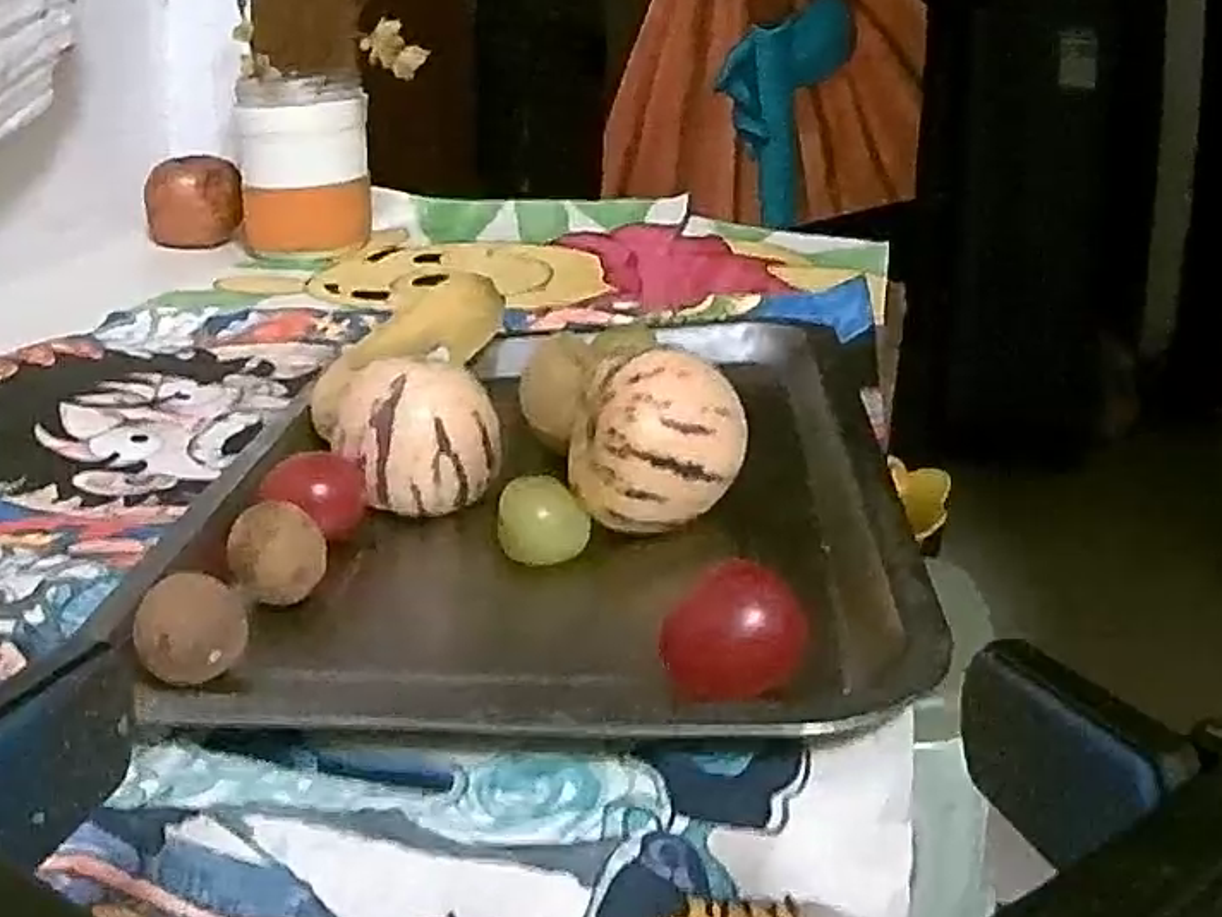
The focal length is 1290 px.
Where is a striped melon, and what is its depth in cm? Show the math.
Location: (661, 449)
Endpoints: (626, 533), (696, 358)
Apparent size = √((696 - 626)² + (533 - 358)²) = 188 px
Real size ≈ 5.3 cm
Distance from the camera = focal length · real size / apparent size = 1290 · 5.3 / 188 = 36.4 cm
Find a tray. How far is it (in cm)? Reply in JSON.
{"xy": [423, 634], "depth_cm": 32.2}
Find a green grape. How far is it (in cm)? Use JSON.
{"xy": [536, 519], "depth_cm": 35.3}
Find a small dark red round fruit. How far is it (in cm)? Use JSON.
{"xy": [737, 634], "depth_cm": 27.0}
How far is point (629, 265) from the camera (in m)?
0.725
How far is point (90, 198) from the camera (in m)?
0.791
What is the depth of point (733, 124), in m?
1.274
